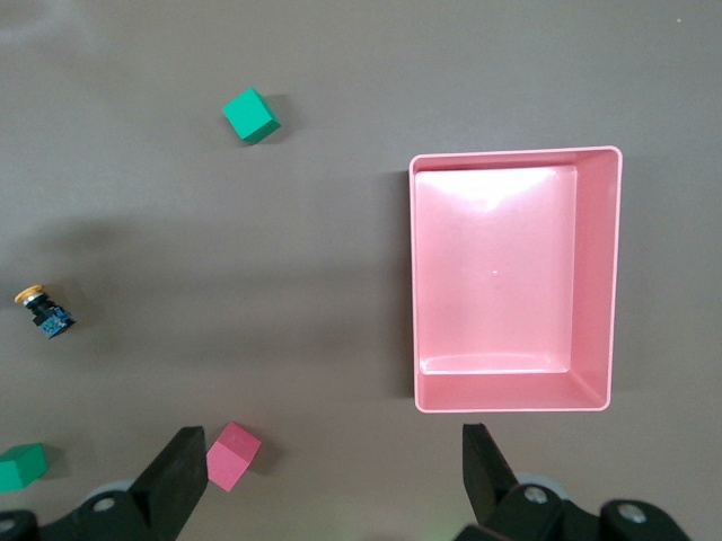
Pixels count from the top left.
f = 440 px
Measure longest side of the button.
I'd say 81 millimeters.
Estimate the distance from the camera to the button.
Close to 648 millimeters.
